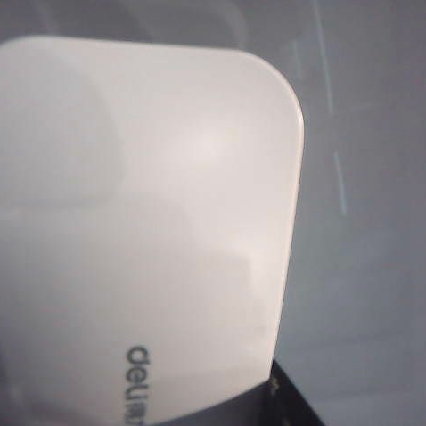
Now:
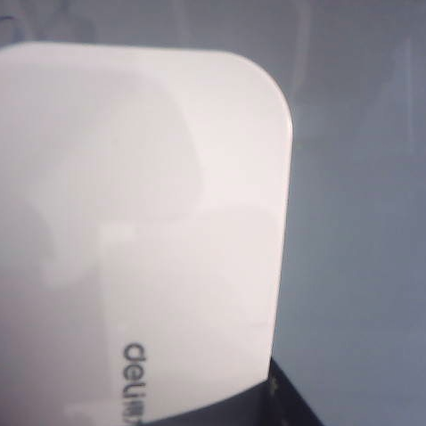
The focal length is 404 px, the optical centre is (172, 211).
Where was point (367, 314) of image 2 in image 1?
out of view
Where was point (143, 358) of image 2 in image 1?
moved
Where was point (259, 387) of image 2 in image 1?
on the gripper
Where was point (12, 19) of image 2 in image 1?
out of view
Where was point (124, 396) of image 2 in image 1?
moved
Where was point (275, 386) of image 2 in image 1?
on the gripper
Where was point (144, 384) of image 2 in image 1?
moved
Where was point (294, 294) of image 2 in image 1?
out of view
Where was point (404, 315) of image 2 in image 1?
out of view
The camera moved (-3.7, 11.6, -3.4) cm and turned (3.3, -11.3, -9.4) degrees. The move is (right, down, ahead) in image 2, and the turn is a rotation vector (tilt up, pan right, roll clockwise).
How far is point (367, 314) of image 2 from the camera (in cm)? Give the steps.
Same point in image 1: out of view, so can't triangulate
Estimated depth ≈ 27.5 cm
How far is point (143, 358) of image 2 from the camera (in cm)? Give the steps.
Same point in image 1: it moved, so can't triangulate
Estimated depth ≈ 8.4 cm
